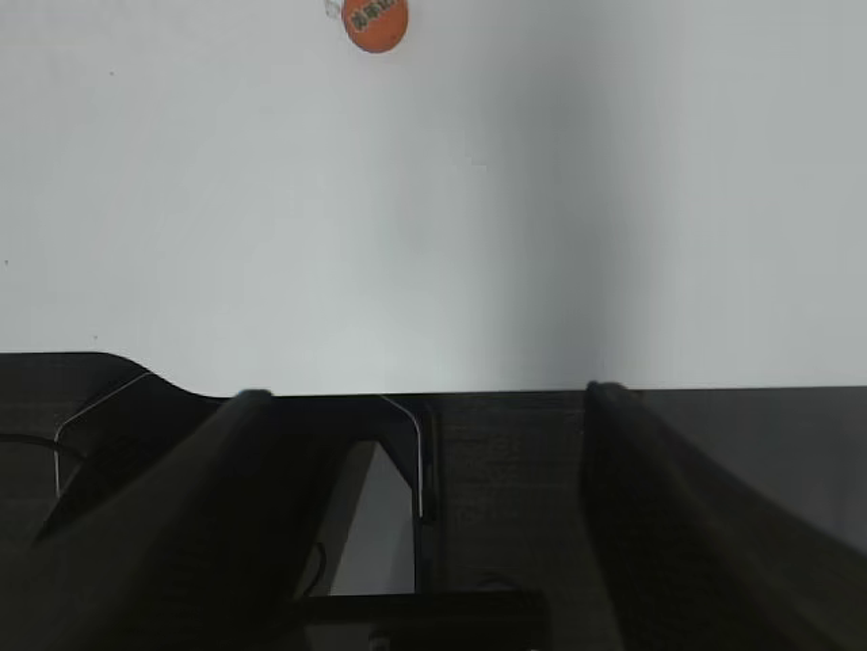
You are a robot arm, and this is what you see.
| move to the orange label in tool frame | Left: 0.019 m; up: 0.062 m; forward: 0.221 m. |
